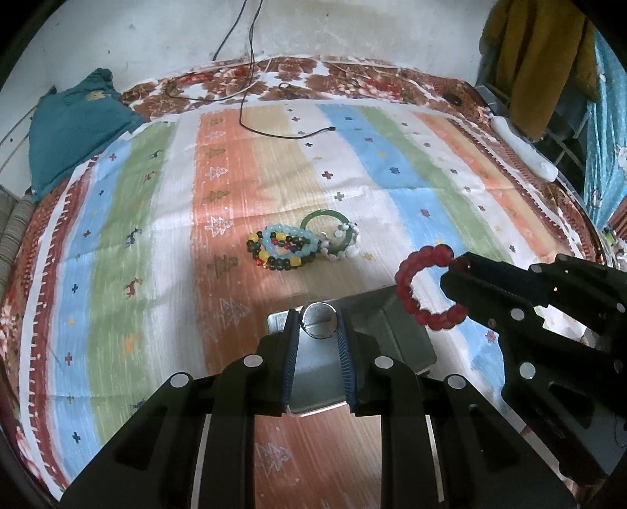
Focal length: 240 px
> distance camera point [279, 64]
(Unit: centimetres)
67.0 centimeters, roughly.
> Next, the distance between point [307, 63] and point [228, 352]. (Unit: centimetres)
That's roughly 95.4 centimeters.
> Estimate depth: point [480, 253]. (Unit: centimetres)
Somewhere near 36.0 centimeters.
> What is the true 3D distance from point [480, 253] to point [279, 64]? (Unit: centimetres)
Roughly 88.8 centimeters.
